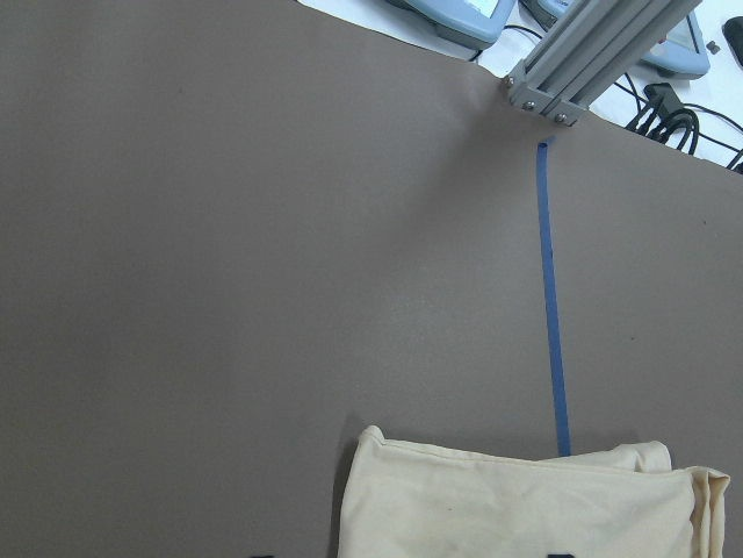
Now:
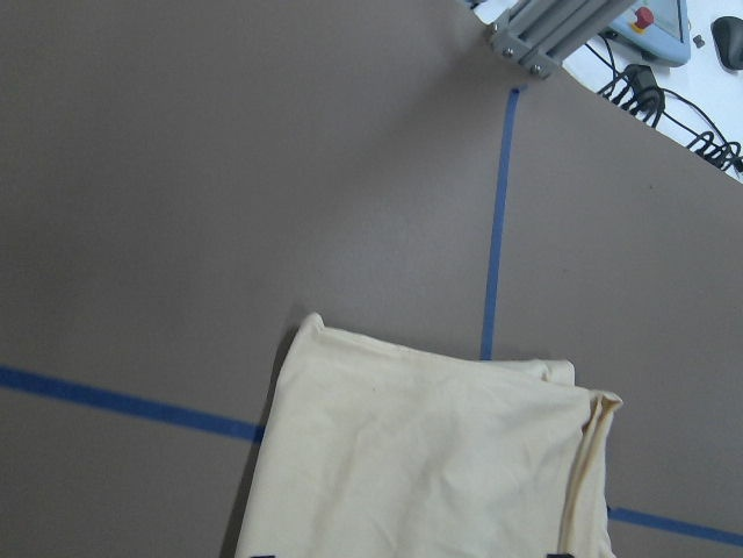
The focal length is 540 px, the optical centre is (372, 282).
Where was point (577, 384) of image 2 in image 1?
[675, 467]
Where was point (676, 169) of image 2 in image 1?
[725, 195]
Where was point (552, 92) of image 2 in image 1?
[581, 139]
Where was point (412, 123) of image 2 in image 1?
[441, 202]
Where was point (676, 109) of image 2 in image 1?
[704, 123]
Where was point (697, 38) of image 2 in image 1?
[710, 45]
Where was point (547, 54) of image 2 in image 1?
[571, 100]
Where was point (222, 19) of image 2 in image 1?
[223, 130]
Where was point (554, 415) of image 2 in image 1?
[657, 511]
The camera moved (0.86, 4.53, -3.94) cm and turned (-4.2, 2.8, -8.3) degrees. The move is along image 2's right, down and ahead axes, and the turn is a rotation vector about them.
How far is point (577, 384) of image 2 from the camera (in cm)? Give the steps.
Match in image 1: (675, 467)
Lens distortion: small
Without the rotation = (675, 467) rotated by (4.2, -2.8, 8.3) degrees = (609, 458)
Parallax in y = 458 - 384 = 74 px
Pixels from centre = 458 - 282 = 176 px
Depth = (focal length · move down - pixels from centre · move ahead) / parallax = (540 · 4.53 - 176 · (-3.94)) / 74 = (2446.2 - (-693.44)) / 74 = 3139.64 / 74 = 42.4 cm
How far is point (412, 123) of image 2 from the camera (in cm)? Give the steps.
Match in image 1: (441, 202)
Lens distortion: small
Without the rotation = (441, 202) rotated by (4.2, -2.8, 8.3) degrees = (429, 171)
Parallax in y = 171 - 123 = 48 px
Pixels from centre = 171 - 282 = -111 px
Depth = (focal length · move down - pixels from centre · move ahead) / parallax = (540 · 4.53 - (-111) · (-3.94)) / 48 = (2446.2 - 437.34) / 48 = 2008.86 / 48 = 41.9 cm
